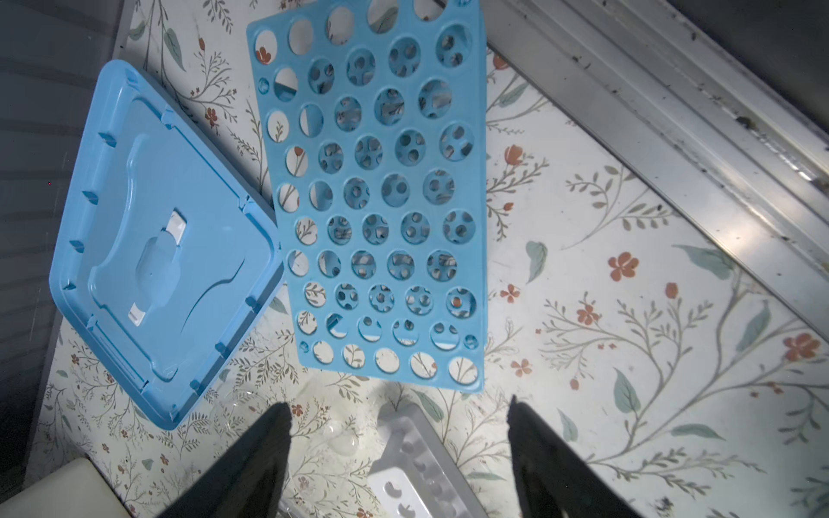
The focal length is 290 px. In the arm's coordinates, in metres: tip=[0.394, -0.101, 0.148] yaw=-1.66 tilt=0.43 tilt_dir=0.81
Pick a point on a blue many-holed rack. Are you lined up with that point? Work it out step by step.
Blue many-holed rack: pixel (377, 197)
Where the gripper would land: (441, 320)
Gap right in the image ≈ -0.037 m
Gap up in the image ≈ 0.064 m
Image right, in the arm's axes = (cos(yaw), sin(yaw)) = (cos(-1.66), sin(-1.66)) = (-0.089, -0.996)
Image up, in the arm's axes = (-sin(yaw), cos(yaw)) = (0.996, -0.089)
Move = gap right × image right + gap up × image up = -0.037 × (-0.089, -0.996) + 0.064 × (0.996, -0.089) = (0.067, 0.031) m
Goal = tip + move = (0.394, -0.101) + (0.067, 0.031) = (0.461, -0.070) m
Length of the move = √(0.067² + 0.031²) = 0.074 m
Lined up (within 0.02 m)? 0.074 ≥ 0.02, so no
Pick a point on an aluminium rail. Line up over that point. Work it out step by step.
Aluminium rail: pixel (672, 112)
Where the gripper would land: (441, 320)
Gap right in the image ≈ 0.122 m
Gap up in the image ≈ 0.110 m
Image right, in the arm's axes = (cos(yaw), sin(yaw)) = (cos(-1.66), sin(-1.66)) = (-0.089, -0.996)
Image up, in the arm's axes = (-sin(yaw), cos(yaw)) = (0.996, -0.089)
Move = gap right × image right + gap up × image up = 0.122 × (-0.089, -0.996) + 0.110 × (0.996, -0.089) = (0.099, -0.131) m
Goal = tip + move = (0.394, -0.101) + (0.099, -0.131) = (0.493, -0.232) m
Length of the move = √(0.099² + (-0.131)²) = 0.164 m
Lined up already (within 0.02 m)? 0.164 ≥ 0.02, so no
